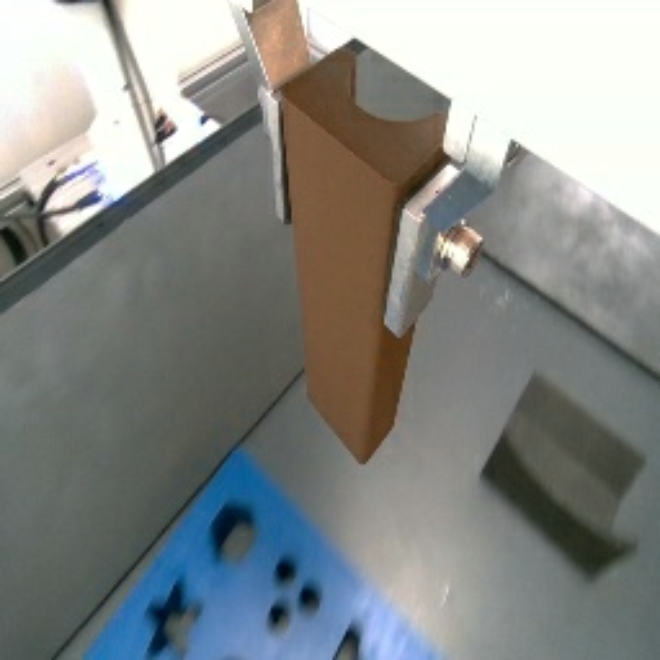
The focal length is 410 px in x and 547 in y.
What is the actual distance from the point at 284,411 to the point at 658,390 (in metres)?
0.45

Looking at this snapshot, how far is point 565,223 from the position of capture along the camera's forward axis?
52.6 cm

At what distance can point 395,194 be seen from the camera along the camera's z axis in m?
0.11

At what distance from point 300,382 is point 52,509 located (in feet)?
0.85

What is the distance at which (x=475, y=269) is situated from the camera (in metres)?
0.57

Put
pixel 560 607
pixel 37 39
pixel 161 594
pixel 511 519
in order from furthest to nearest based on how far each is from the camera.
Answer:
1. pixel 37 39
2. pixel 511 519
3. pixel 560 607
4. pixel 161 594

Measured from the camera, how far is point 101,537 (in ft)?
1.22

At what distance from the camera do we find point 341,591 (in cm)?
33.4

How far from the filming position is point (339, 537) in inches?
15.87

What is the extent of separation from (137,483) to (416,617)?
280 mm

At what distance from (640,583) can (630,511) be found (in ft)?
0.18

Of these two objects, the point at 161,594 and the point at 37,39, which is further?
the point at 37,39

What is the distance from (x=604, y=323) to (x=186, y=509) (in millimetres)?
525

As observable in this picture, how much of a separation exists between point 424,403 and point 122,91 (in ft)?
1.50

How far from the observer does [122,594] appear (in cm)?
37.9

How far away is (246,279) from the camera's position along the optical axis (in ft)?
1.46

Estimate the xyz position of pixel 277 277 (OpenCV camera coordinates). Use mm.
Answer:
(-52, -48, 466)

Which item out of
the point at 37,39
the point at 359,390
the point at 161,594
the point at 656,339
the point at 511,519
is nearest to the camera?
the point at 359,390

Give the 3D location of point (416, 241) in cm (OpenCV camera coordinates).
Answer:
(2.5, -1.8, 10.5)

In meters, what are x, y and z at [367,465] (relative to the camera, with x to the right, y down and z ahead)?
(0.049, 0.108, 0.438)

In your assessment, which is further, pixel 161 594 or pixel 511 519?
pixel 511 519

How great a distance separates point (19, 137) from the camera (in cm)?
72.6
